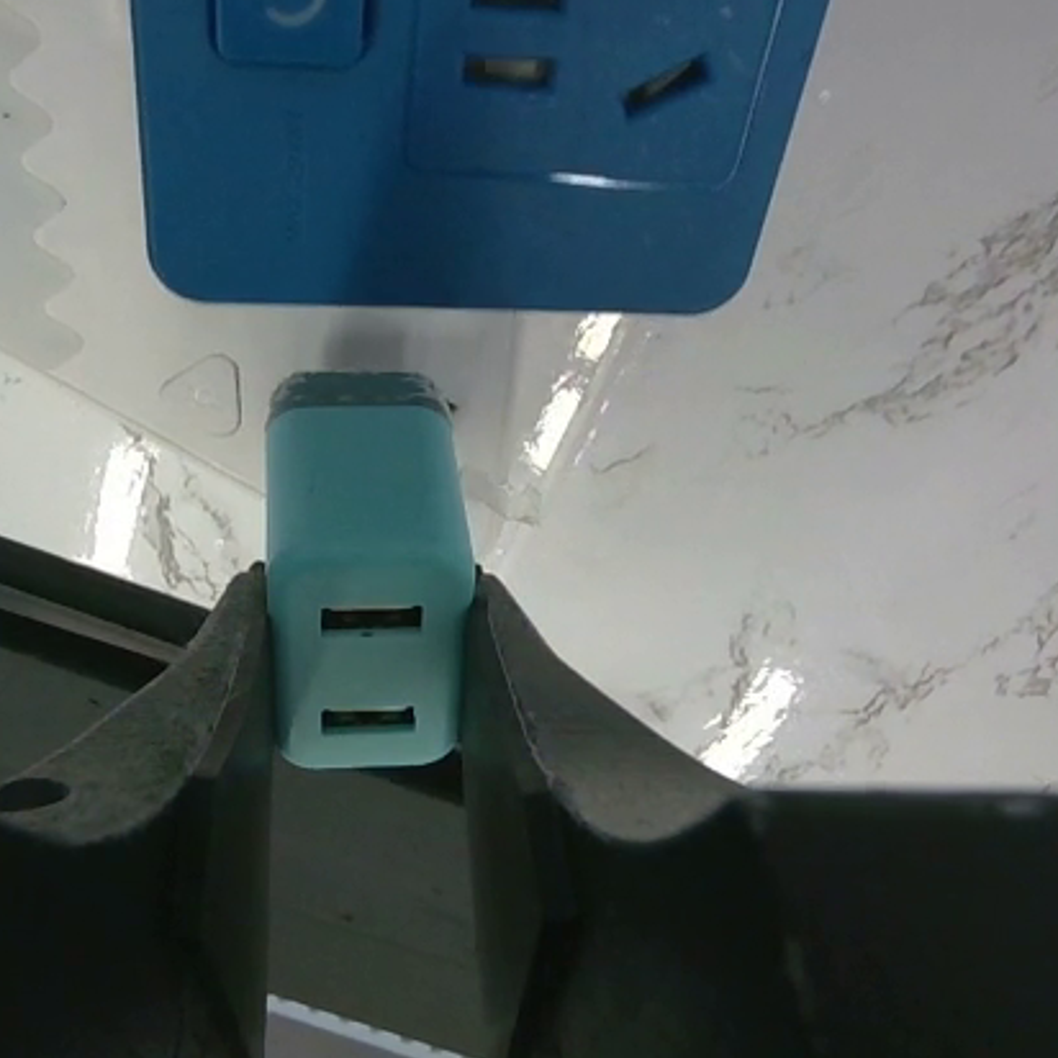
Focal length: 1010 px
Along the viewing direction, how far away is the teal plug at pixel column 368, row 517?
12.6 centimetres
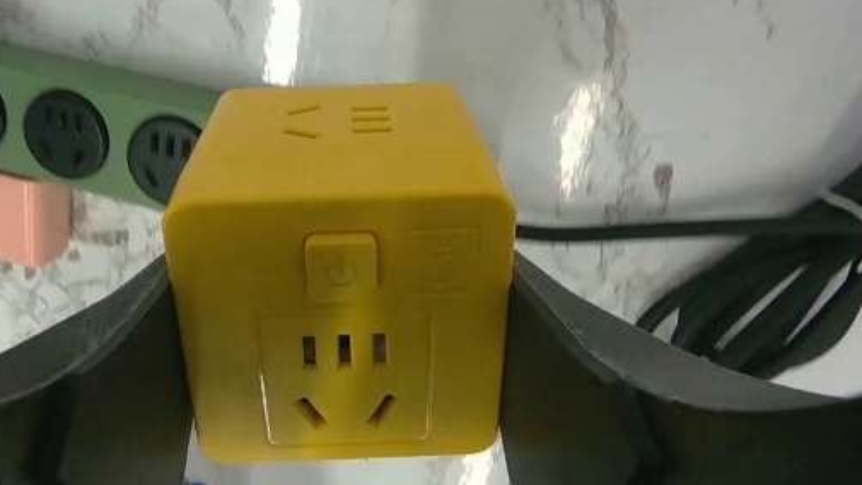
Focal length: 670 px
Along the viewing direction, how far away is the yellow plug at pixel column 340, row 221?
10.9 centimetres
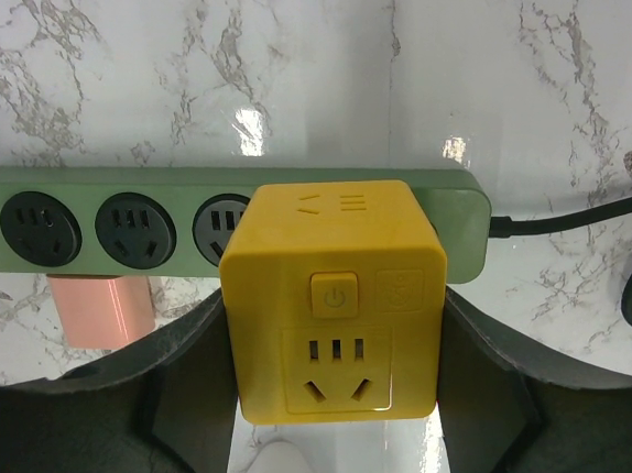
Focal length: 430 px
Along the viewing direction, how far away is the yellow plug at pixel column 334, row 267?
11.0 centimetres
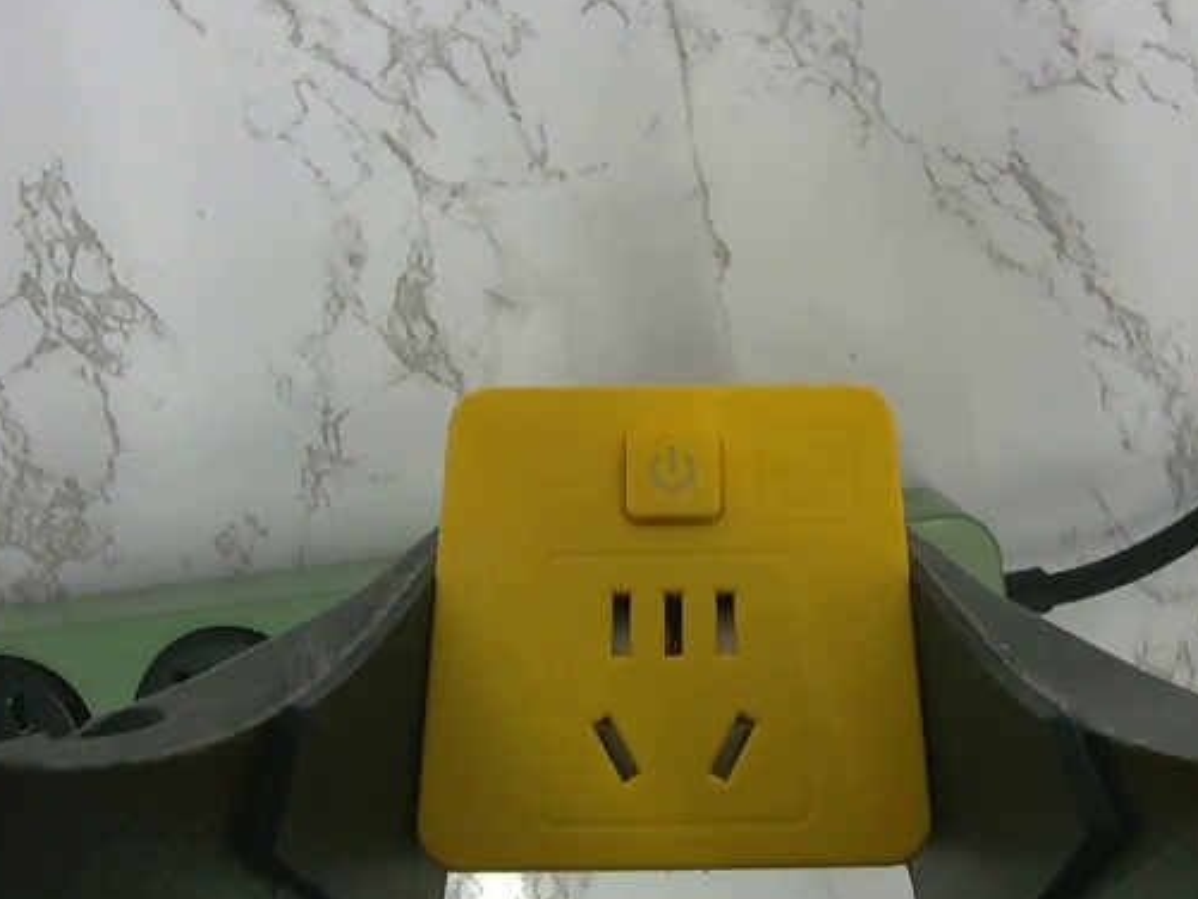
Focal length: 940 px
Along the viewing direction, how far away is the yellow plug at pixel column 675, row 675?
11.0 centimetres
